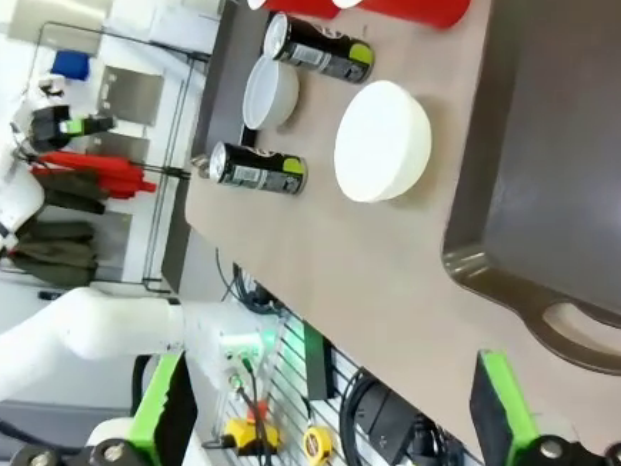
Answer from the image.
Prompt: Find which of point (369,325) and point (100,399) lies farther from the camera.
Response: point (100,399)

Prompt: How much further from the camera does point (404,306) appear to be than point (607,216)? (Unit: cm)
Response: 17.2 centimeters

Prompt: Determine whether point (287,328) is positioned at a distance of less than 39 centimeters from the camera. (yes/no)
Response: no

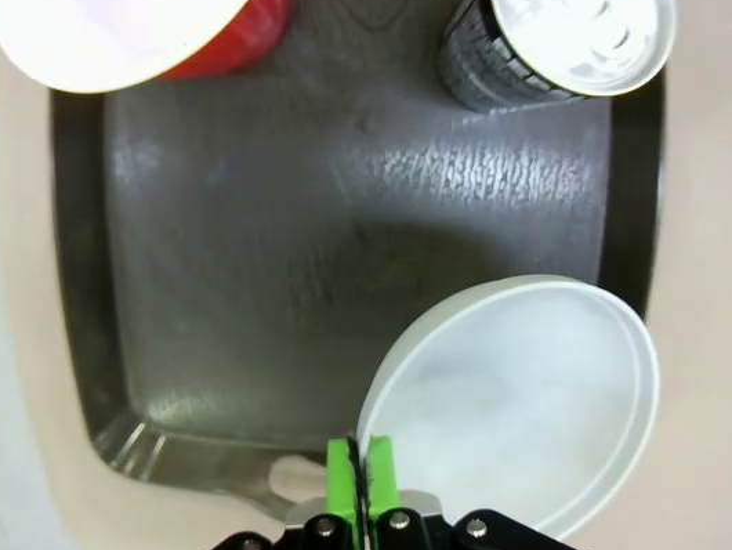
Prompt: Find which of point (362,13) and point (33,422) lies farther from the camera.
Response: point (33,422)

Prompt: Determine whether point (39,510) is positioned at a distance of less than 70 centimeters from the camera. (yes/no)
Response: yes

